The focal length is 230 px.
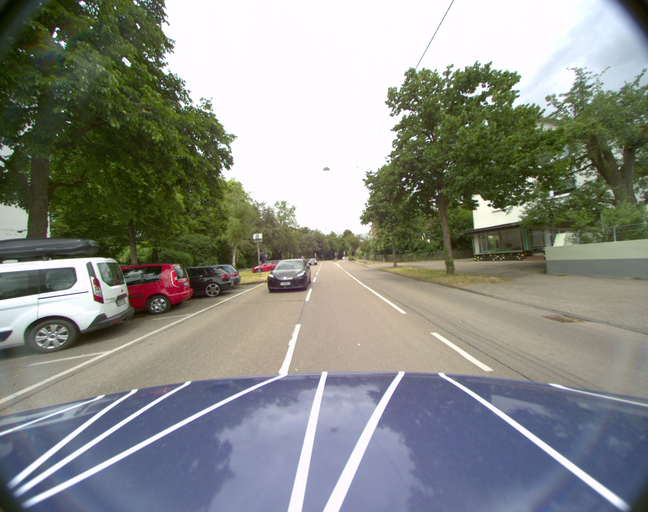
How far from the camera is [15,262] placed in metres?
4.32

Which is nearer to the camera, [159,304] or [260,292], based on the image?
[159,304]

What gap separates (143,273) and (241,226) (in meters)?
11.7

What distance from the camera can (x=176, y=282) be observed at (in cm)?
741

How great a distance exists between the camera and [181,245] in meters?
25.7

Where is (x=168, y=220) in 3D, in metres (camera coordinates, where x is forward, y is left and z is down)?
(20.10, 13.84, -3.35)

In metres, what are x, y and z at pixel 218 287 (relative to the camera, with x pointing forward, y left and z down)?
(10.04, 4.69, 1.26)

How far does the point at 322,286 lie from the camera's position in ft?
40.9

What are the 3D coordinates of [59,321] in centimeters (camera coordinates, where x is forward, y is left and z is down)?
(433, 506, 119)

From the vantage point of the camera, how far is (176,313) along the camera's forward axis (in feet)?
25.3

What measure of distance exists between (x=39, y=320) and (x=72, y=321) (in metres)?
0.45

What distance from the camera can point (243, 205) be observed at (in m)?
17.9

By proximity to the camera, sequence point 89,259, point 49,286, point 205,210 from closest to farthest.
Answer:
point 49,286
point 89,259
point 205,210

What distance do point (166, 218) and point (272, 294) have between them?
1485 centimetres

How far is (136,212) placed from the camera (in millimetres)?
11379

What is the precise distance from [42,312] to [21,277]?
738mm

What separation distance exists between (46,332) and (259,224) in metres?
29.2

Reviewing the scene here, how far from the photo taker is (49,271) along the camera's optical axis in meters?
4.42

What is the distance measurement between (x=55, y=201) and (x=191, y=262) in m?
15.2

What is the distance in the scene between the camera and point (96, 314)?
15.3 feet

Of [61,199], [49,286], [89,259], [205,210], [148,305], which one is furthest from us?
[205,210]

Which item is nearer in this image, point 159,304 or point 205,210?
point 159,304

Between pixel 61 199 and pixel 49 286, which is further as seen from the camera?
pixel 61 199
